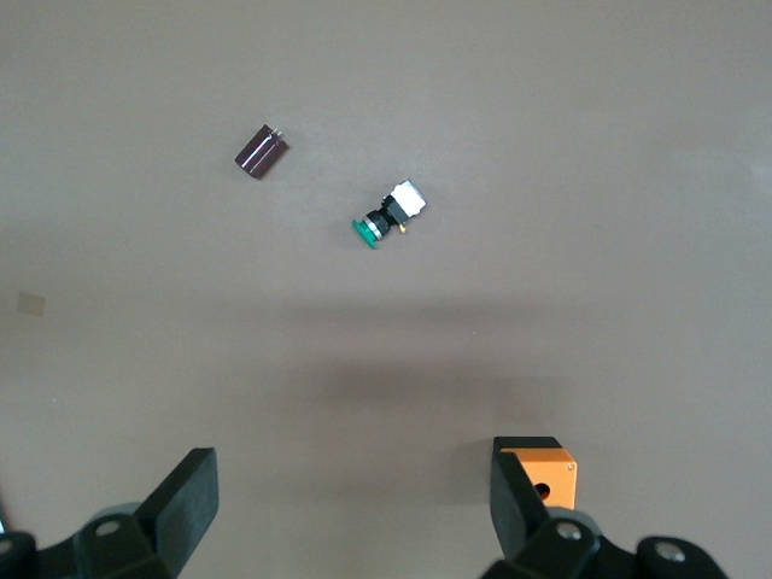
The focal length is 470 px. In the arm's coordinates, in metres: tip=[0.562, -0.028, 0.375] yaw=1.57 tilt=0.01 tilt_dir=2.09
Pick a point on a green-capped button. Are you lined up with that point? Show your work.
Green-capped button: at (389, 216)
Going straight down, the gripper lands at: (372, 307)
Offset right in the picture ≈ 0.019 m
Offset up in the picture ≈ 0.102 m
Picture right, in the arm's axes = (cos(yaw), sin(yaw)) = (cos(1.57), sin(1.57)) = (0.001, 1.000)
Picture up, in the arm's axes = (-sin(yaw), cos(yaw)) = (-1.000, 0.001)
Move = offset right * picture right + offset up * picture up = 0.019 * (0.001, 1.000) + 0.102 * (-1.000, 0.001) = (-0.102, 0.019) m
New position = tip + move = (0.562, -0.028) + (-0.102, 0.019) = (0.460, -0.009) m
Distance to move = sqrt((-0.102)^2 + 0.019^2) = 0.104 m
Lined up (within 0.02 m)? 0.104 >= 0.02, so no
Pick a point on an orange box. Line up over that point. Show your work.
Orange box: at (543, 474)
Going straight down, the gripper lands at: (372, 307)
Offset right in the picture ≈ 0.184 m
Offset up in the picture ≈ -0.179 m
Picture right, in the arm's axes = (cos(yaw), sin(yaw)) = (cos(1.57), sin(1.57)) = (0.001, 1.000)
Picture up, in the arm's axes = (-sin(yaw), cos(yaw)) = (-1.000, 0.001)
Move = offset right * picture right + offset up * picture up = 0.184 * (0.001, 1.000) + (-0.179) * (-1.000, 0.001) = (0.179, 0.184) m
New position = tip + move = (0.562, -0.028) + (0.179, 0.184) = (0.741, 0.156) m
Distance to move = sqrt(0.179^2 + 0.184^2) = 0.257 m
Lined up before the move (within 0.02 m)? 0.257 >= 0.02, so no
